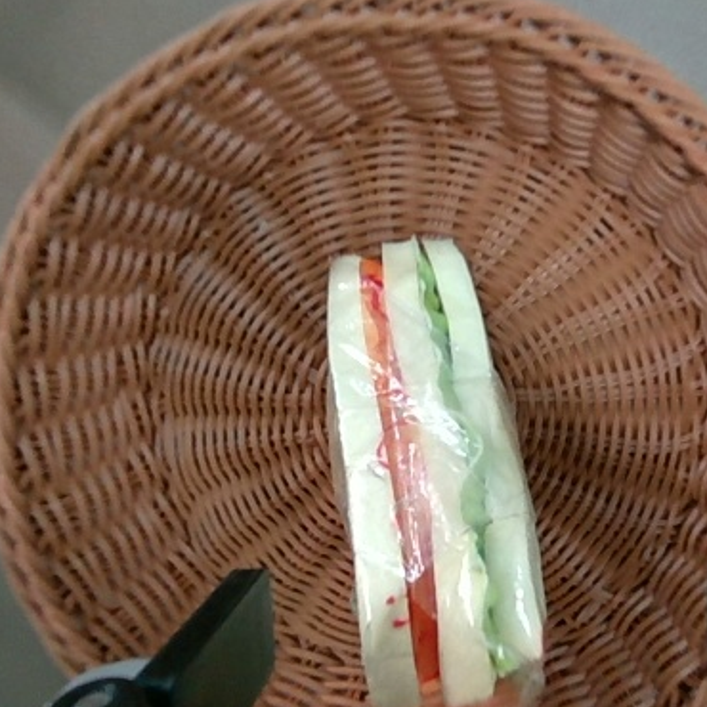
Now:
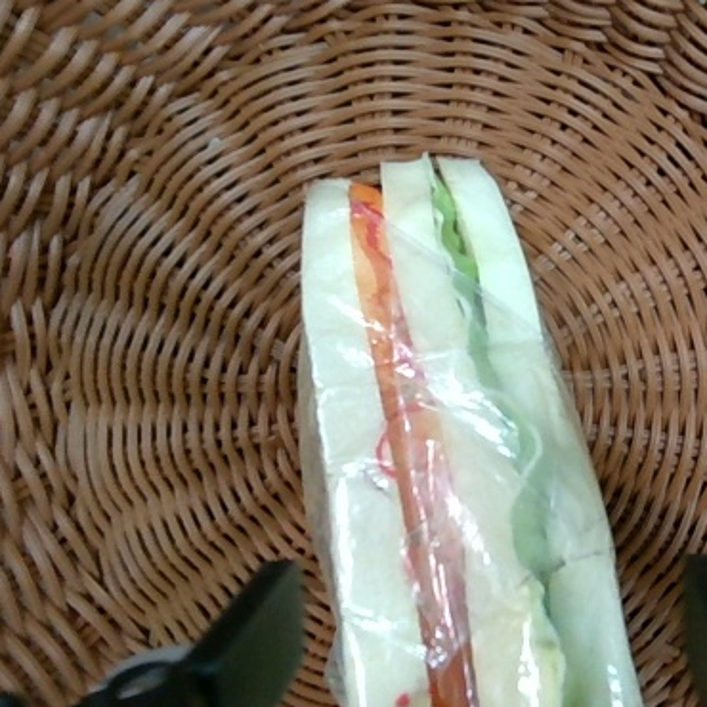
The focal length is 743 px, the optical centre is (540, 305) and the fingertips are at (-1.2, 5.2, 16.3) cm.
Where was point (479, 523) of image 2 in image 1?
[439, 497]
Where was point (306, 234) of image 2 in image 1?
[330, 298]
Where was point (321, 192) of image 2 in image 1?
[340, 266]
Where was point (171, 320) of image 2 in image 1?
[235, 354]
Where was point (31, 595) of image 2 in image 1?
[143, 553]
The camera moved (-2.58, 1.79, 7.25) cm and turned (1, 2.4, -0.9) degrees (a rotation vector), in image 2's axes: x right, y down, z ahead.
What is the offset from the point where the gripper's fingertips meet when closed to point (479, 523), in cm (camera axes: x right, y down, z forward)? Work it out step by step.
Same point in image 1: (439, 497)
Lens distortion: small
With the camera's turn undone = (439, 497) rotated by (-1, -2.4, 0.9) degrees = (403, 510)
Shift in x = 403 - 479 = -76 px
Pixels from centre = 403 - 540 = -137 px
Depth = (focal length · move right - pixels from centre · move ahead) / shift = (743 · (-2.58) - (-137) · 7.25) / (-76) = (-1916.94 - (-993.25)) / (-76) = -923.69 / (-76) = 12.2 cm
Right of the camera = (x - centre x) · depth / focal length = (479 - 540) · 12.2 / 743 = -1.0 cm
Down from the camera = (y - centre y) · depth / focal length = (523 - 305) · 12.2 / 743 = 3.6 cm
Offset = (right, down, depth) - fingertips = (-1.0, 3.6, 12.2) - (-1.2, 5.2, 16.3) = (0.2, -1.6, -4.1) cm
Is that point where the fingertips would close? no
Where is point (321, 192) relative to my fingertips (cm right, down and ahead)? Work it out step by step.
Same point in image 1: (340, 266)
Lens distortion: small
With the camera's turn undone = (340, 266) rotated by (-1, -2.4, 0.9) degrees = (307, 275)
Shift in y = 275 - 192 = 83 px
Pixels from centre = 275 - 305 = -30 px
Depth = (focal length · move down - pixels from centre · move ahead) / shift = (743 · 1.79 - (-30) · 7.25) / 83 = (1329.97 - (-217.5)) / 83 = 1547.47 / 83 = 18.6 cm
Right of the camera = (x - centre x) · depth / focal length = (321 - 540) · 18.6 / 743 = -5.5 cm
Down from the camera = (y - centre y) · depth / focal length = (192 - 305) · 18.6 / 743 = -2.8 cm
Offset = (right, down, depth) - fingertips = (-5.5, -2.8, 18.6) - (-1.2, 5.2, 16.3) = (-4.3, -8.0, 2.3) cm
Is that point where the fingertips would close? no
